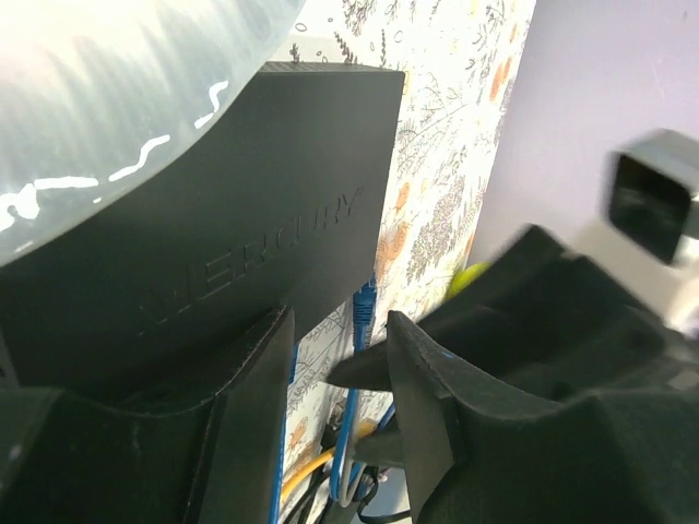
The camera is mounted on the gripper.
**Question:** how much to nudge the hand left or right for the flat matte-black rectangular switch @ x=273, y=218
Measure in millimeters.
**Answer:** Left by 19 millimeters.

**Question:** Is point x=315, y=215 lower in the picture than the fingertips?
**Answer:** No.

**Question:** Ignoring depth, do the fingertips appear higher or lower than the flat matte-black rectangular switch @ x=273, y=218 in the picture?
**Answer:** Lower.

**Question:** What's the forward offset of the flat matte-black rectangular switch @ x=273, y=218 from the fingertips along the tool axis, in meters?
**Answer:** ~0.012 meters.

